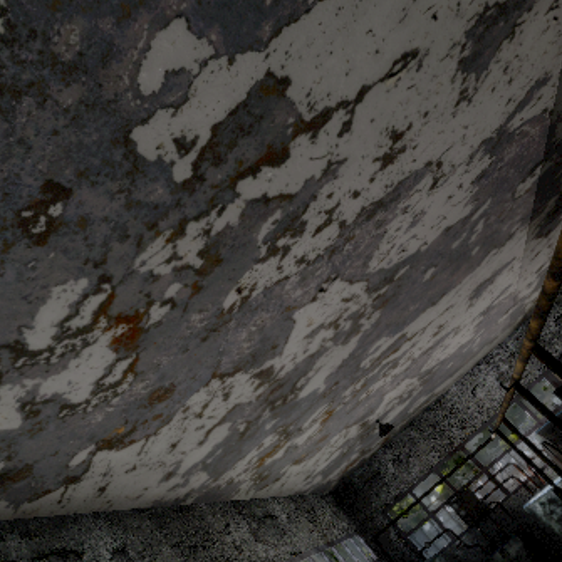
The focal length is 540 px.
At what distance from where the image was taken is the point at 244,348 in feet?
23.8

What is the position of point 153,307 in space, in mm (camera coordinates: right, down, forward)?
(-1296, 293, 5355)

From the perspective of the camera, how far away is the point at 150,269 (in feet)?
16.3

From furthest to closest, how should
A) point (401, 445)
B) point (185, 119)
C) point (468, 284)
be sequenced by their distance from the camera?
point (401, 445), point (468, 284), point (185, 119)

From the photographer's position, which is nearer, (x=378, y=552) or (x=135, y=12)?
(x=135, y=12)

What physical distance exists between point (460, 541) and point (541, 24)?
17.5 metres

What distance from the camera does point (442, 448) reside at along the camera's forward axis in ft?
66.9

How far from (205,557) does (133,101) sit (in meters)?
8.22

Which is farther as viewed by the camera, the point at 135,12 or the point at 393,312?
the point at 393,312

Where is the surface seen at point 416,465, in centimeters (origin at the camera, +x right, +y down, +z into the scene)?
(527, 726, 2044)

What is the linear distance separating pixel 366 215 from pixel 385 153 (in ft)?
2.96

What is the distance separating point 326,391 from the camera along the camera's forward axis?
1105 centimetres

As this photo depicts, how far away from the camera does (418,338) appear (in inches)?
504

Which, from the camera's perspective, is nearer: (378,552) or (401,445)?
(378,552)

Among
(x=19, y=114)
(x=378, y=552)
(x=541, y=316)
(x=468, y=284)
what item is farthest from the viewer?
(x=378, y=552)

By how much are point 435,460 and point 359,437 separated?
540 centimetres

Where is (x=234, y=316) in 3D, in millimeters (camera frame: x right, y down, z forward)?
(-587, 461, 6517)

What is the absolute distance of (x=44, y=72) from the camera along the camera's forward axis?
3271mm

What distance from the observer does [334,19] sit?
458 centimetres

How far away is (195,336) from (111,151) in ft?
9.20

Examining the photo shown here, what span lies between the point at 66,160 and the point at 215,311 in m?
2.81

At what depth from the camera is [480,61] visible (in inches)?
253

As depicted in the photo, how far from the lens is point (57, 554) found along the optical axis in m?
6.29
